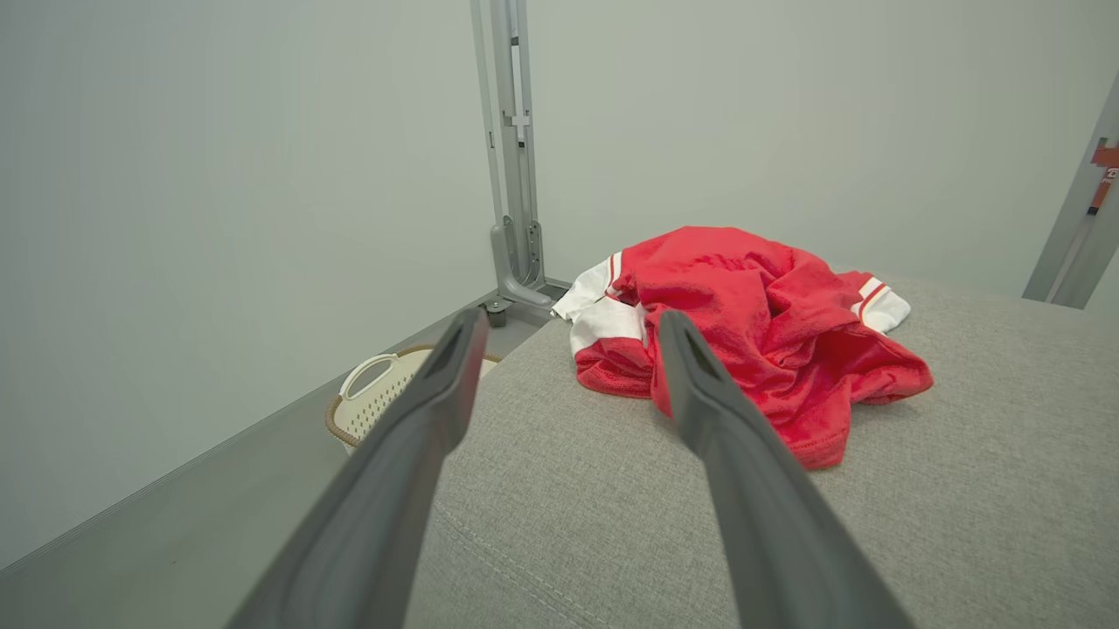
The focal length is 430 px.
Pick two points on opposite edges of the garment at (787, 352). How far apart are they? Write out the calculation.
Actual size ≈ 29.4 cm
Edges: (579, 276), (908, 397)
Size in the image = √((908 − 579)² + (397 − 276)²) = 351 px
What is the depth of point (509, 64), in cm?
94.5
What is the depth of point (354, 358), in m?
0.858
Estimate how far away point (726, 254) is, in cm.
34.2
